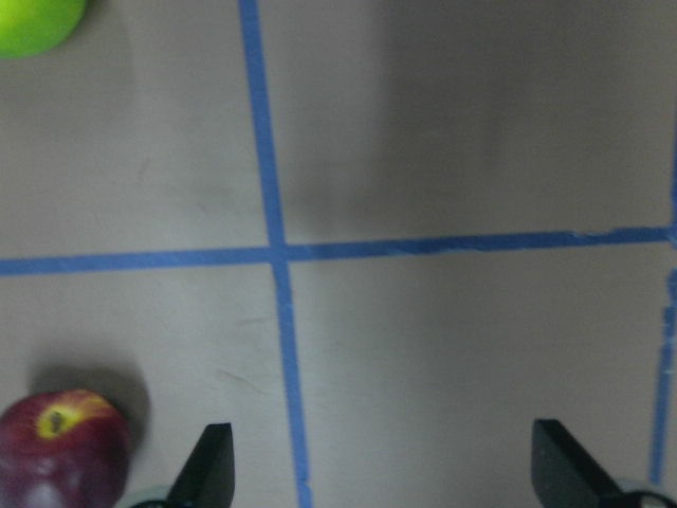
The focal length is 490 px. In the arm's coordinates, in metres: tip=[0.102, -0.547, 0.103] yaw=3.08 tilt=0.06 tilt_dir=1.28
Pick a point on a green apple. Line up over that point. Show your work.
Green apple: at (34, 25)
Where the gripper would land: (368, 326)
Error right in the picture ~ -0.142 m
Error up in the picture ~ 0.149 m
Picture right, in the arm's axes = (cos(yaw), sin(yaw)) = (cos(3.08), sin(3.08)) = (-0.998, 0.062)
Picture up, in the arm's axes = (-sin(yaw), cos(yaw)) = (-0.062, -0.998)
Move = error right * picture right + error up * picture up = -0.142 * (-0.998, 0.062) + 0.149 * (-0.062, -0.998) = (0.132, -0.158) m
Target = tip + move = (0.102, -0.547) + (0.132, -0.158) = (0.234, -0.705) m
Distance to move = sqrt(0.132**2 + (-0.158)**2) = 0.206 m
Lined up before the move (within 0.02 m)? 0.206 >= 0.02, so no
